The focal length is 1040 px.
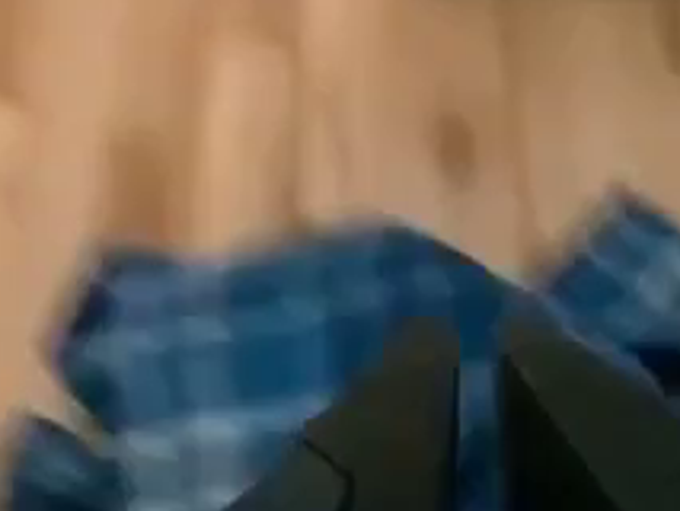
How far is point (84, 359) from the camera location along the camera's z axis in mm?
353

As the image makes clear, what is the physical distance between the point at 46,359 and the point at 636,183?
0.846 ft

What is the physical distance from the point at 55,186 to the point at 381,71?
15.2cm

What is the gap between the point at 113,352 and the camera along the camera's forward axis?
1.141 ft

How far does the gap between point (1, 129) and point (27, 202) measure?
39 millimetres

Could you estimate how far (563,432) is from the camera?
0.254ft

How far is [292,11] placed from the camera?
0.48 meters

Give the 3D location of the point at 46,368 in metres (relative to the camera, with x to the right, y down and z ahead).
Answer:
(-0.115, 0.044, 0.416)

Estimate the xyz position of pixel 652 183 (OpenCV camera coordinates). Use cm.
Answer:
(13.8, -3.2, 44.7)

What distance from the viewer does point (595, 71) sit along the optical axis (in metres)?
0.47

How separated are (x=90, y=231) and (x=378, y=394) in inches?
14.71

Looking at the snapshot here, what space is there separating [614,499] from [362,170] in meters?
0.39

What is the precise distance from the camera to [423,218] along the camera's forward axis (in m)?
0.44

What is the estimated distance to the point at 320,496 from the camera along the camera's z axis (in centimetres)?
6.7

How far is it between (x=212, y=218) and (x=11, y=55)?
0.13 metres

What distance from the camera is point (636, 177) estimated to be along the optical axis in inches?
17.64

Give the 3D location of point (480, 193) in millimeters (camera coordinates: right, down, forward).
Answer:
(61, -27, 445)

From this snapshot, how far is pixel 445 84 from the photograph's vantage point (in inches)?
18.39
